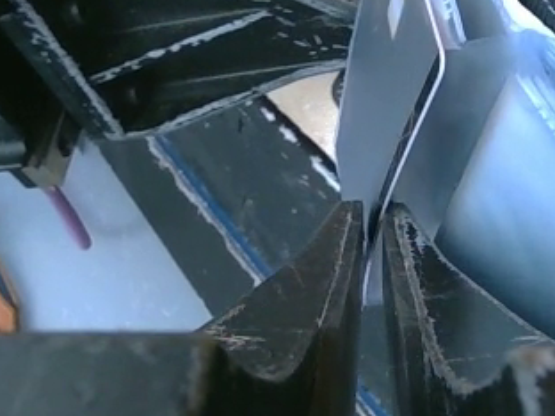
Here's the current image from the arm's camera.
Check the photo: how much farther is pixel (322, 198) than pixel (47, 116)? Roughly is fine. 6cm
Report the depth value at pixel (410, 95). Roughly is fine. 13cm
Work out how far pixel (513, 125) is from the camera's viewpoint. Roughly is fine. 11cm
